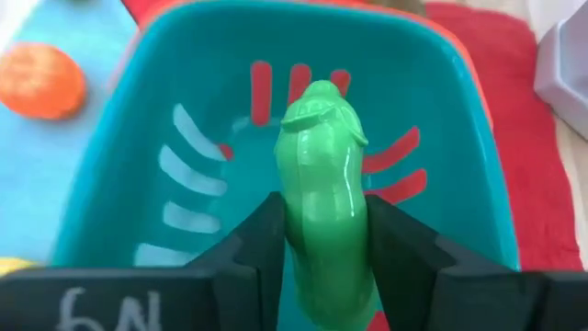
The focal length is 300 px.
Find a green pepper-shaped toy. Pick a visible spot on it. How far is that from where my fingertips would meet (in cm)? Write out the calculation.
Where the fingertips would meet: at (322, 214), depth ≈ 10.9 cm
Green pepper-shaped toy: at (322, 142), depth ≈ 9.6 cm
Forward = object depth − fingertip depth = 9.6 − 10.9 = -1.3 cm
Right of the fingertips ≈ -0.1 cm
Down from the fingertips ≈ -2.5 cm
Distance = √(forward² + right² + down²) = √((-1.3)² + (-0.1)² + (-2.5)²) = 2.8 cm
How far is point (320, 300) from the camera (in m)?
0.100
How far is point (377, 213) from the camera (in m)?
0.092
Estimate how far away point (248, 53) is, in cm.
18.8
